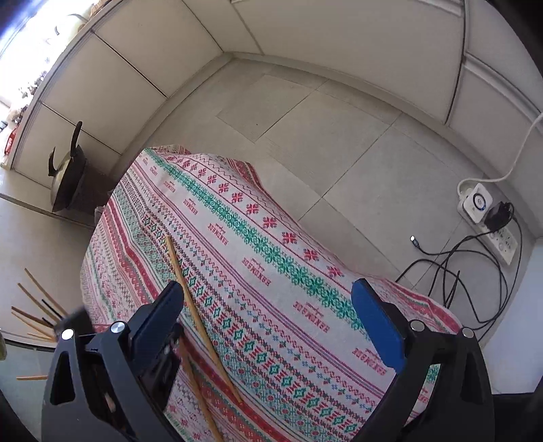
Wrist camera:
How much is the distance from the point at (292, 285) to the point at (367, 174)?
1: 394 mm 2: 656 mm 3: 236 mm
1
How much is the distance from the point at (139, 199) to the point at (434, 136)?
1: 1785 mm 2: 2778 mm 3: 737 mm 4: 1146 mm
3
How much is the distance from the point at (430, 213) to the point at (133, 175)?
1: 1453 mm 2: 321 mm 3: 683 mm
3
